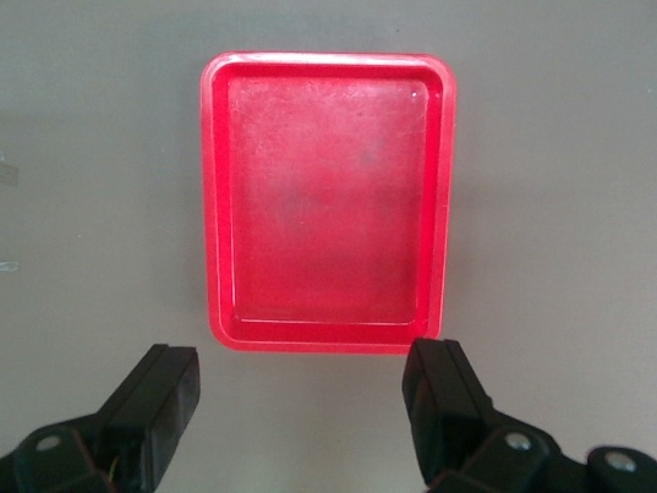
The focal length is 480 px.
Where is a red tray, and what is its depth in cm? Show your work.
Location: (328, 147)
Endpoints: (324, 351), (328, 53)
Apparent span = √((328 − 324)² + (351 − 53)²) = 298 px
Physical span ≈ 33.0 cm
Distance from the camera = focal length × physical span ÷ apparent span = 480 × 33.0 ÷ 298 = 53.2 cm
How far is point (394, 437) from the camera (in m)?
0.60
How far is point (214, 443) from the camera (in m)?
0.60
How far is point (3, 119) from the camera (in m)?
0.53
